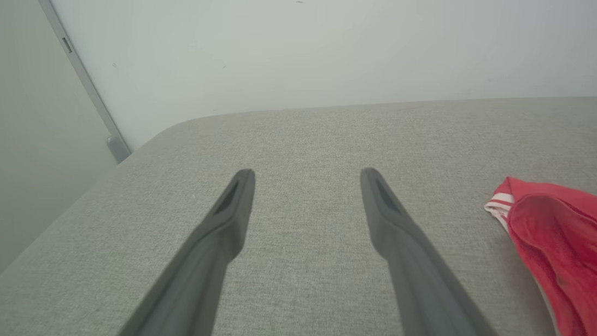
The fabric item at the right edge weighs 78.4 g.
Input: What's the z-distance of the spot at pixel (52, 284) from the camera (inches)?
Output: 10.0
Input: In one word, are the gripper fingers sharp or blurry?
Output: Blurry
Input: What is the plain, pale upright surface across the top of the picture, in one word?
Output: Wall
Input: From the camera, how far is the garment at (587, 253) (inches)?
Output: 5.7
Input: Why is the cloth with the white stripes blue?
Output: The cloth with the white stripes is actually red, not blue.
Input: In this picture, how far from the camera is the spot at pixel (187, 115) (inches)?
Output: 31.1
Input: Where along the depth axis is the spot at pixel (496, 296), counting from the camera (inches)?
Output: 6.7
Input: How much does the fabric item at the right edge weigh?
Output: 78.4 g
